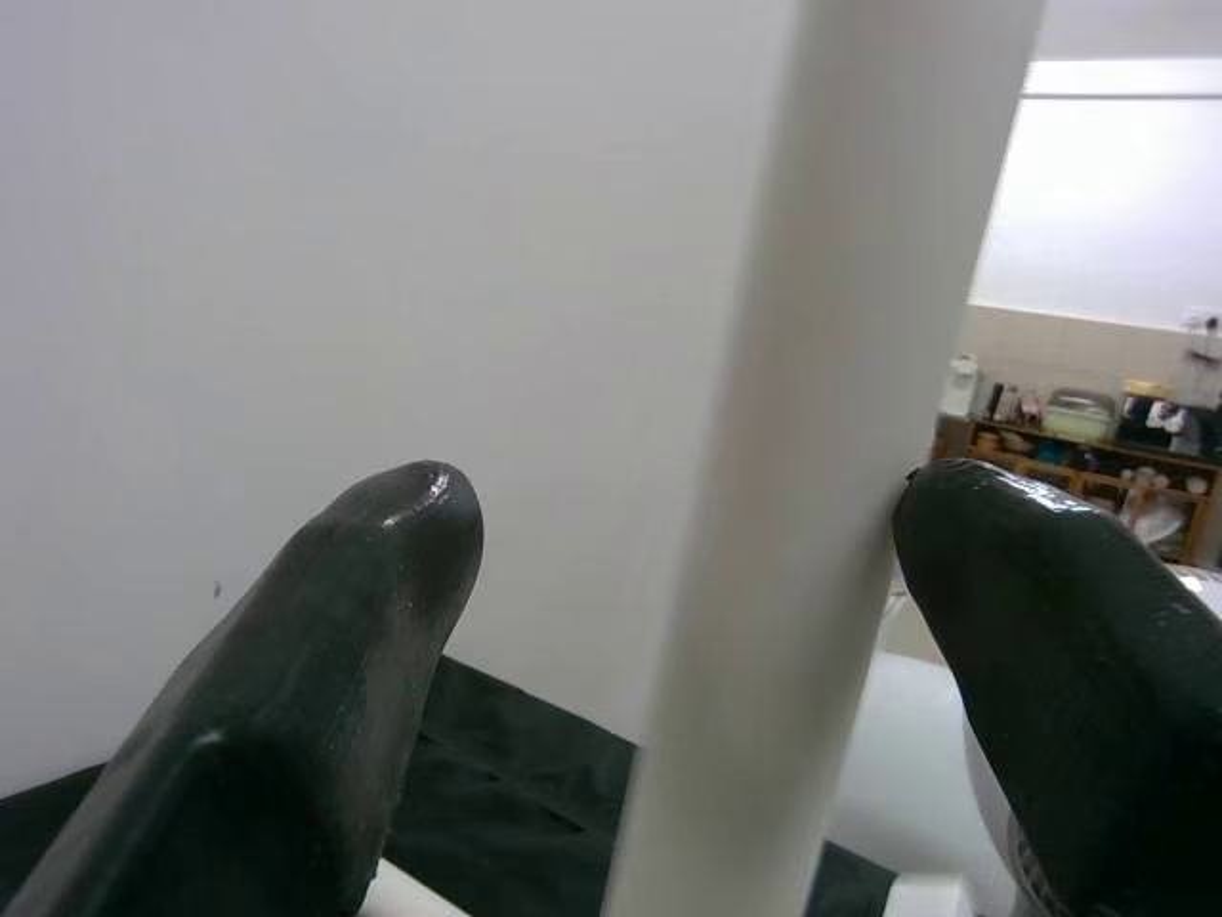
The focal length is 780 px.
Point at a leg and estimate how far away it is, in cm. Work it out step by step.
Position in the image: (820, 459)
Endpoints: (712, 434), (901, 475)
Size in the image = √((901 − 712)² + (475 − 434)²) = 193 px
Physical size ≈ 2.4 cm
Distance from the camera = focal length × physical size ÷ size in the image = 780 × 2.4 ÷ 193 = 9.7 cm
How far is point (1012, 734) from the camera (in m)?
0.076
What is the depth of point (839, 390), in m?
0.092
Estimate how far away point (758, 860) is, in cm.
10.2
